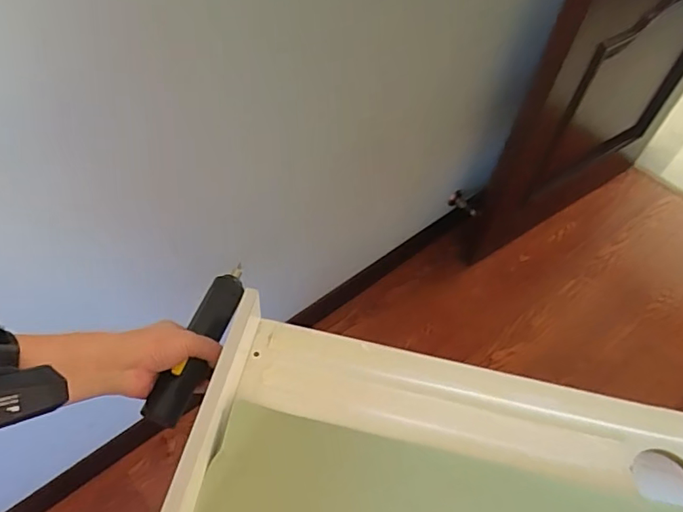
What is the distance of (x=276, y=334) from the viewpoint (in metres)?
0.53

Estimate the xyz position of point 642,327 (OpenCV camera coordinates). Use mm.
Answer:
(803, 193, 1444)

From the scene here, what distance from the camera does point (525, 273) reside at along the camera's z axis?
60.41 inches

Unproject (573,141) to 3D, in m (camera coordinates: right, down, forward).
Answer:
(0.625, -0.307, 1.462)

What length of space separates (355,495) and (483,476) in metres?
0.12

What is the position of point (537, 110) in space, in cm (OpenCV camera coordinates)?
(46.2, -34.5, 128.2)

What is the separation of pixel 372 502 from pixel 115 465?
81.9cm

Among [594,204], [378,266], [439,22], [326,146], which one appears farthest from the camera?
[594,204]

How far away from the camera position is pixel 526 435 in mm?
498

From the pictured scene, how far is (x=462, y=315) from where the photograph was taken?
57.44 inches

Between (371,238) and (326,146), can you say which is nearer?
(326,146)

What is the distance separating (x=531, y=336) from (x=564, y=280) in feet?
0.74

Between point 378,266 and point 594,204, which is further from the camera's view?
point 594,204

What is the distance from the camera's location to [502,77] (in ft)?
4.04

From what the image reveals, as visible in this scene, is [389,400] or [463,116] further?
[463,116]

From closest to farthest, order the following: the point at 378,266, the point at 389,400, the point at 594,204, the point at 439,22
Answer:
1. the point at 389,400
2. the point at 439,22
3. the point at 378,266
4. the point at 594,204

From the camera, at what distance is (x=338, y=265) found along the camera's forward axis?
4.644 ft

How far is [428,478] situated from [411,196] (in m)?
1.04

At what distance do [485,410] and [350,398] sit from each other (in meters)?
0.13

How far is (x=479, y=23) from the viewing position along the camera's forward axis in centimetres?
106.4

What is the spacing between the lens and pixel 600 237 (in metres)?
1.65

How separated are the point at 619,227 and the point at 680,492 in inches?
53.21

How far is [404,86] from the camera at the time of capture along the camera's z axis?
115.7 centimetres
